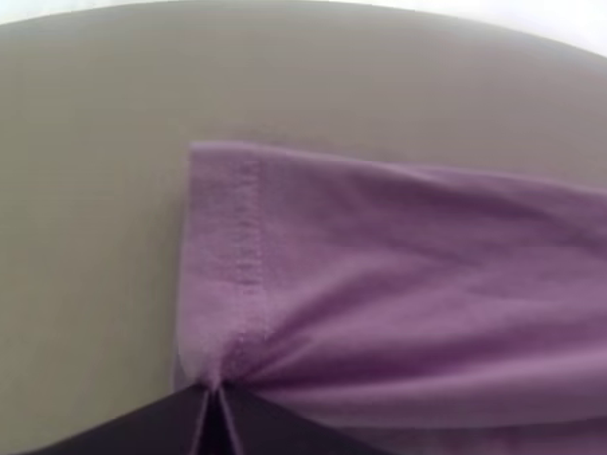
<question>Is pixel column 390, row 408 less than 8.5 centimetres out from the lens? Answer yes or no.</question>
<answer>No</answer>
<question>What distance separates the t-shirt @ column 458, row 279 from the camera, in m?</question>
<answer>0.153 metres</answer>
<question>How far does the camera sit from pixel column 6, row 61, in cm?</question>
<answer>22.7 centimetres</answer>
